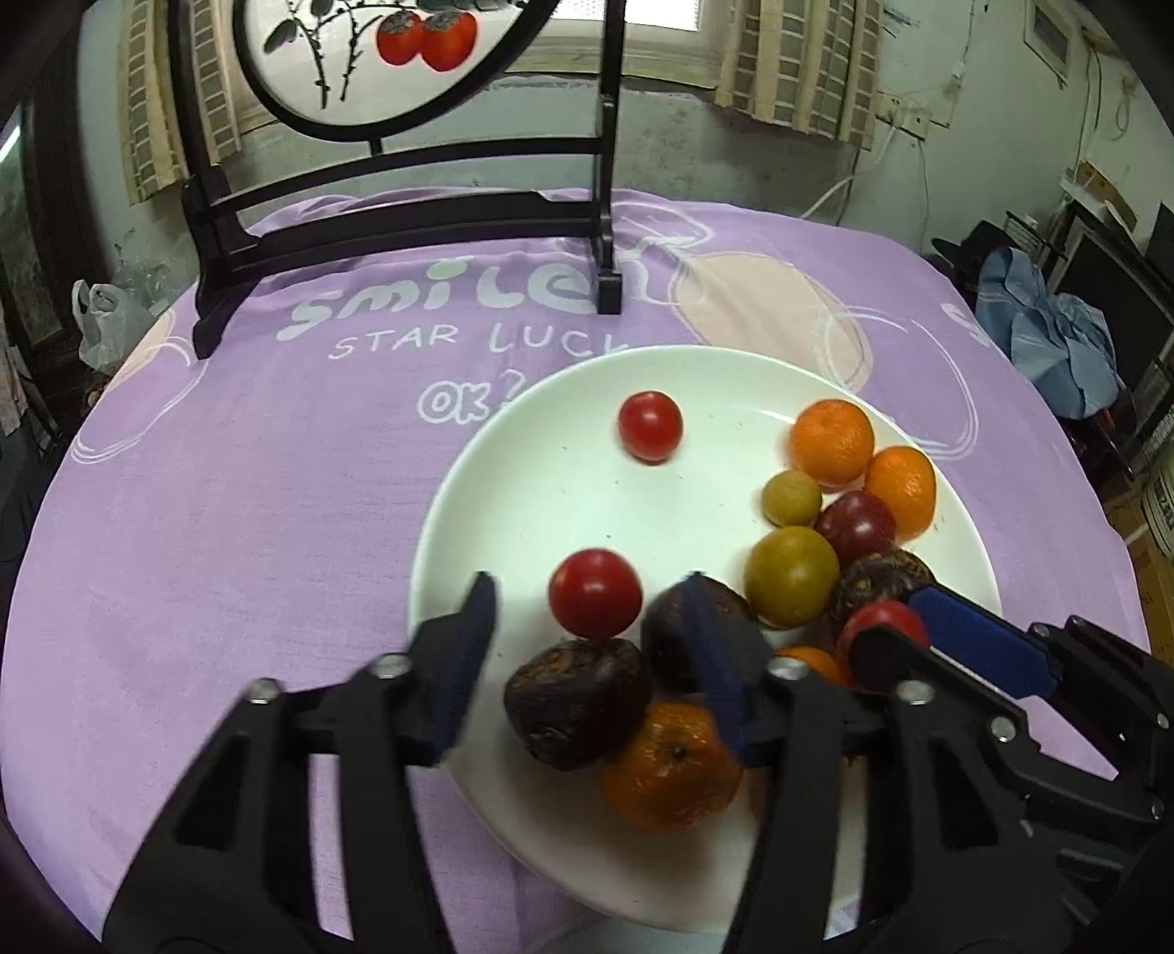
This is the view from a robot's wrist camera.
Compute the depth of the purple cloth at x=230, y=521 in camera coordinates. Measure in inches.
6.9
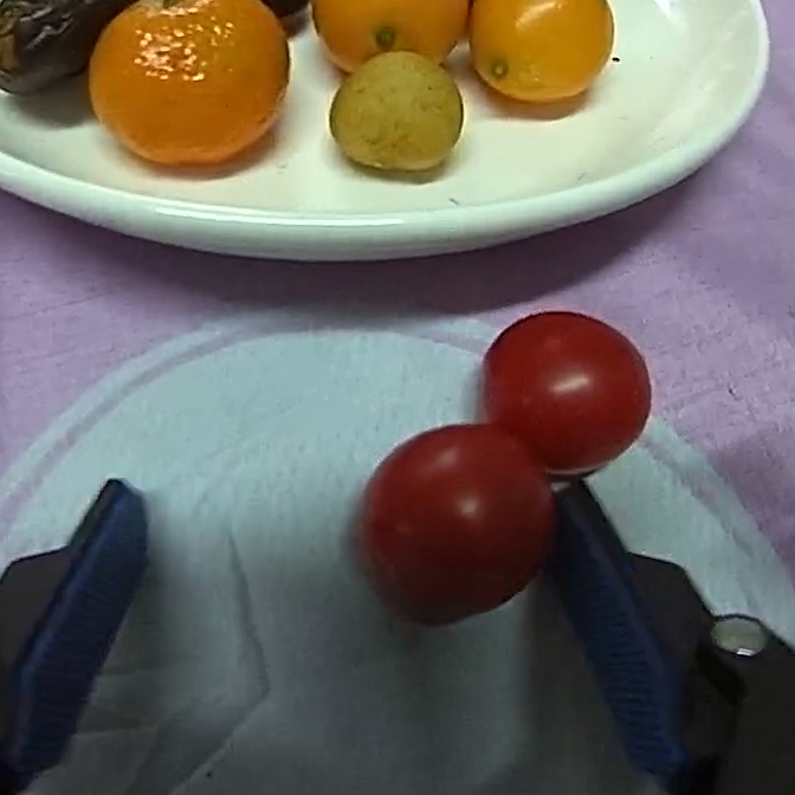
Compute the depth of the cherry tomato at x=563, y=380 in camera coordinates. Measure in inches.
4.5
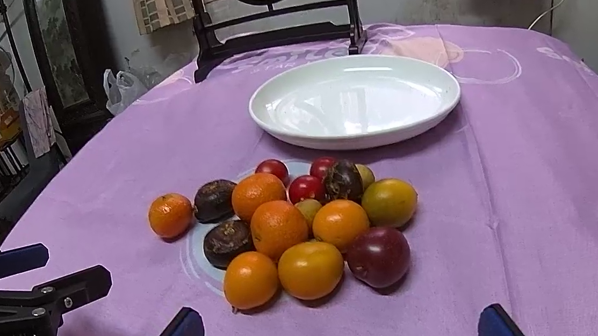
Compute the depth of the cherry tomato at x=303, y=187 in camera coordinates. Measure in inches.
10.4
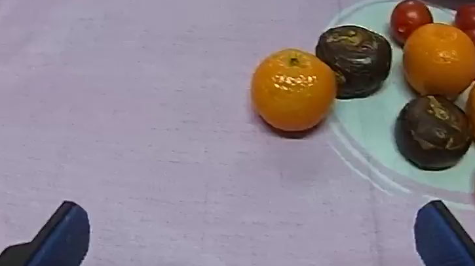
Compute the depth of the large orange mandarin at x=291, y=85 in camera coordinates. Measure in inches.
7.5
